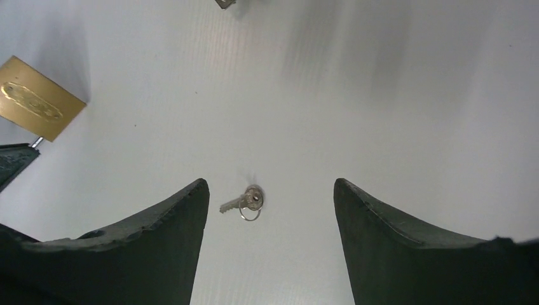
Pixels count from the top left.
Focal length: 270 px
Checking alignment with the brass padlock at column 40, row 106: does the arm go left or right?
left

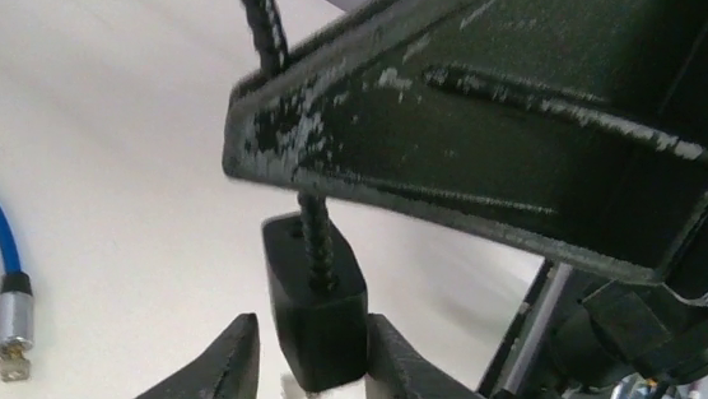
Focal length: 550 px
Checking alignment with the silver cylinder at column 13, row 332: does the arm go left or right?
left

